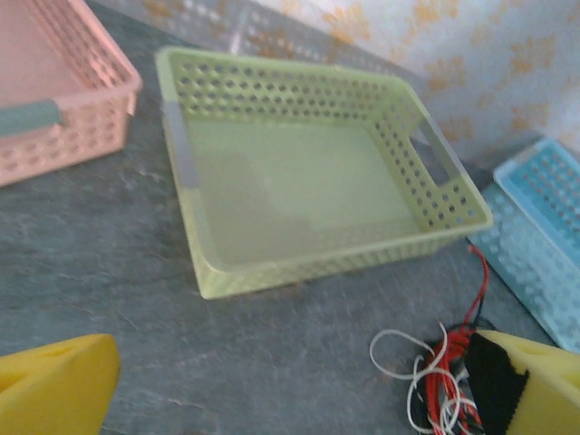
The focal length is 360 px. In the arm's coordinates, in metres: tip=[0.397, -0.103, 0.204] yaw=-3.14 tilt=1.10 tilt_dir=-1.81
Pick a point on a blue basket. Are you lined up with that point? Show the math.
Blue basket: pixel (538, 272)
Where the gripper would land if lowered straight down: (174, 414)
Offset right in the picture: about 0.363 m
Offset up in the picture: about 0.148 m
Picture right, in the arm's axes = (cos(yaw), sin(yaw)) = (cos(-3.14), sin(-3.14)) = (-1.000, -0.002)
Picture up, in the arm's axes = (-sin(yaw), cos(yaw)) = (0.002, -1.000)
Move = offset right * picture right + offset up * picture up = 0.363 * (-1.000, -0.002) + 0.148 * (0.002, -1.000) = (-0.363, -0.149) m
Target = tip + move = (0.397, -0.103) + (-0.363, -0.149) = (0.034, -0.252) m
Distance to move = sqrt((-0.363)^2 + (-0.149)^2) = 0.392 m
Lined up (within 0.02 m)? 0.392 >= 0.02, so no
